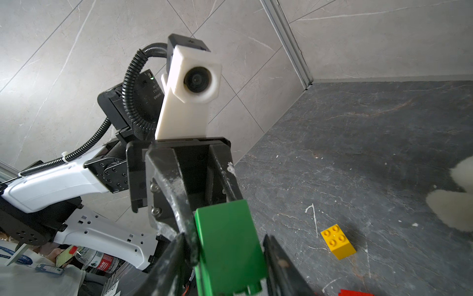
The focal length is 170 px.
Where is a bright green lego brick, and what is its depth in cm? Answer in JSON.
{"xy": [230, 269], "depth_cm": 8.0}
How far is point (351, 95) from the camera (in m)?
0.496
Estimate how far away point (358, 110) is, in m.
0.449
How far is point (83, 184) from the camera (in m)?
0.238
